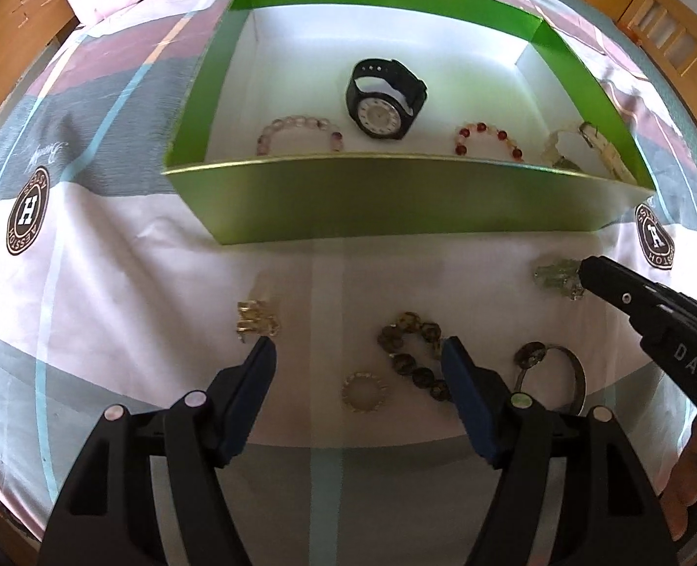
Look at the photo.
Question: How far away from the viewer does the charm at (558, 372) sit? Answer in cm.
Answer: 15.2 centimeters

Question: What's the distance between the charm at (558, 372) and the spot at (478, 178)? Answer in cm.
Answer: 13.7 centimeters

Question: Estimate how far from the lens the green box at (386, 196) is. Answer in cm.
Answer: 11.9 centimeters

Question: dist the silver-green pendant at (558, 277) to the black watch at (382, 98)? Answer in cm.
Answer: 15.6 centimeters

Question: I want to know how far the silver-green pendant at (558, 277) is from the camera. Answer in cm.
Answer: 16.0 centimeters

